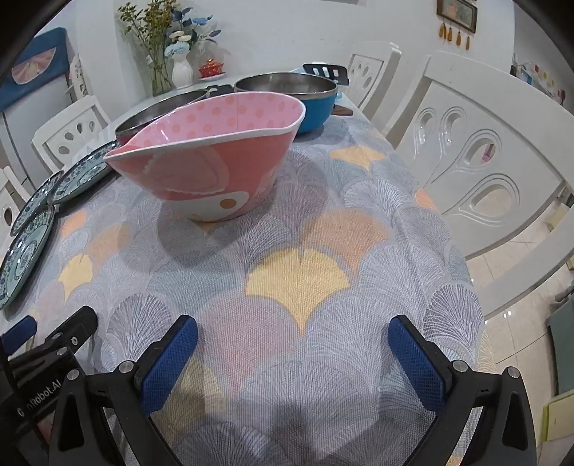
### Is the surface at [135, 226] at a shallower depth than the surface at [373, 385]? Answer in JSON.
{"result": false}

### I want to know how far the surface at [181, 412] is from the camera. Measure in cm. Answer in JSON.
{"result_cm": 7.3}

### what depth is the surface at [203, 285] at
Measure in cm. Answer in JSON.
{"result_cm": 12.1}

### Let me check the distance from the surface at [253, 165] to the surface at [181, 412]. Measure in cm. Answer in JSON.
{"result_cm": 12.8}

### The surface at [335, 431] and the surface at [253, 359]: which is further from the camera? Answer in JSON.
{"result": "surface at [253, 359]"}

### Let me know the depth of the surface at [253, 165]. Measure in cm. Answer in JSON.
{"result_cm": 11.0}

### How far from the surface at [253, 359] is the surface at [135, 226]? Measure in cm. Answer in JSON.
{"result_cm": 14.5}

